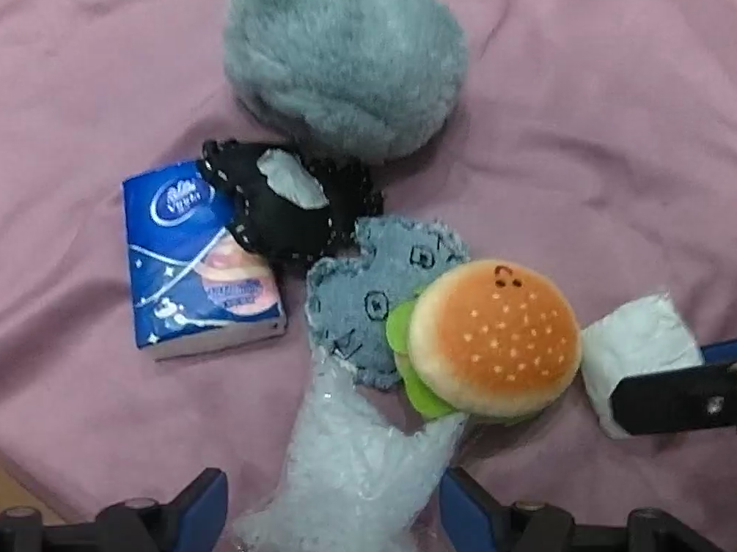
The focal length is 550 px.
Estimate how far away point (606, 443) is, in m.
0.18
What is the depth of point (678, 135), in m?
0.20
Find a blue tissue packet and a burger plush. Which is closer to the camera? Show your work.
Blue tissue packet: pixel (202, 295), depth ~ 18.4 cm
Burger plush: pixel (487, 341), depth ~ 15.6 cm
Comparison: 15.6 < 18.4
Closer: burger plush
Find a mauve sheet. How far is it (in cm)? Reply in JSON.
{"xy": [691, 107], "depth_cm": 20.2}
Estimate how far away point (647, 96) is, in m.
0.21
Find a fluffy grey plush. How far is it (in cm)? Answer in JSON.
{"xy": [344, 54], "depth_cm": 15.0}
